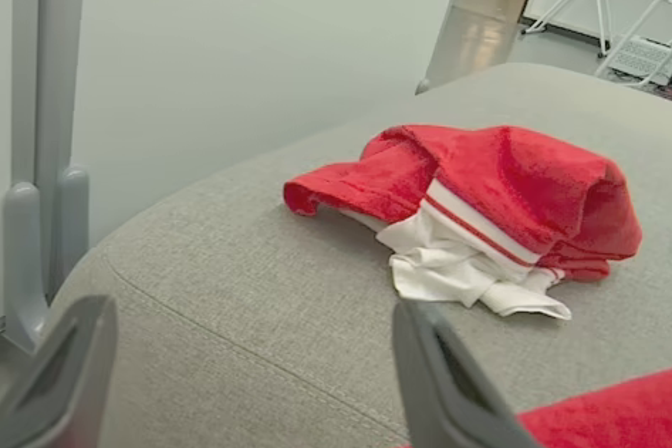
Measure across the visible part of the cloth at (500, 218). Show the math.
Real span ≈ 22.0 cm
Edges: (287, 183), (638, 242)
Span in the image = √((638 − 287)² + (242 − 183)²) = 356 px
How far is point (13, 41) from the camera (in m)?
0.624
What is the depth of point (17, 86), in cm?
65.0
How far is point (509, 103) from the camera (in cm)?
80.1
